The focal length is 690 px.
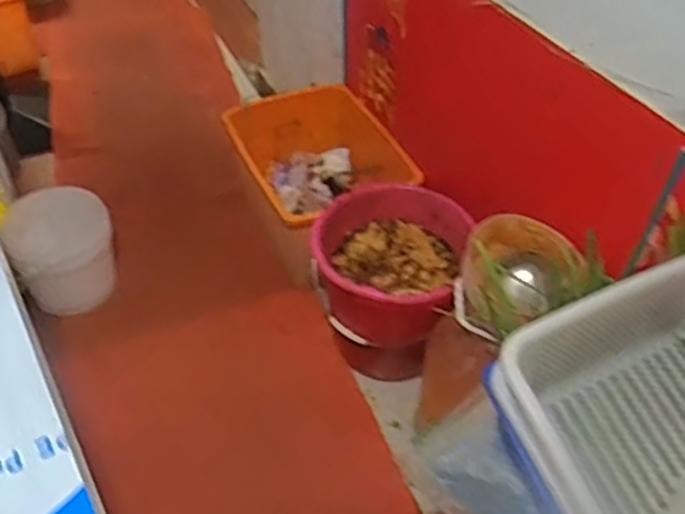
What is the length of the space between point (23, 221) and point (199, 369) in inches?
23.79

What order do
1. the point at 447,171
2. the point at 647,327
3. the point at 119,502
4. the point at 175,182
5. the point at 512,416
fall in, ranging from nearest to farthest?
the point at 512,416
the point at 647,327
the point at 119,502
the point at 447,171
the point at 175,182

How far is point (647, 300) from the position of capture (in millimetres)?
898

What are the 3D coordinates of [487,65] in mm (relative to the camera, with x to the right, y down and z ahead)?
(300, -395, 1389)

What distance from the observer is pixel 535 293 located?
93.0 cm

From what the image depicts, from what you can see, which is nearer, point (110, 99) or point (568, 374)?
point (568, 374)

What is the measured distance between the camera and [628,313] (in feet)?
2.983

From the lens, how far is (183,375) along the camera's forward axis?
1.768 meters

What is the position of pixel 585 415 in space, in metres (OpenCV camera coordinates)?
(0.316, 0.205, 0.905)

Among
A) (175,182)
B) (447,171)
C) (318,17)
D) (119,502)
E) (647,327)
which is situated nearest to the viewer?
(647,327)

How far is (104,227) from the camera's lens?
1.841 metres

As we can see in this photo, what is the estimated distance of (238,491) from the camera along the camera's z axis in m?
1.482

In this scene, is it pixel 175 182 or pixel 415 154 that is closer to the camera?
pixel 415 154

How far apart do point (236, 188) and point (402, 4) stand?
3.270ft

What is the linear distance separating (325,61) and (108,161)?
83.7cm

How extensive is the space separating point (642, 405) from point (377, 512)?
2.208 feet

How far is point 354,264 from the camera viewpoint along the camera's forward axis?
1635mm

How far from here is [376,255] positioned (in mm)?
1657

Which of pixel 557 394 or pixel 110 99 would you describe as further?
pixel 110 99

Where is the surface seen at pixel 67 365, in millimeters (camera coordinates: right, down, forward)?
(-650, 254, 1705)

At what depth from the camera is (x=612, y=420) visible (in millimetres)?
904

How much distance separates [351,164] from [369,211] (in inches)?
20.73

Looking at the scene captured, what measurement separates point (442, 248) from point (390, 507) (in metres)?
0.573
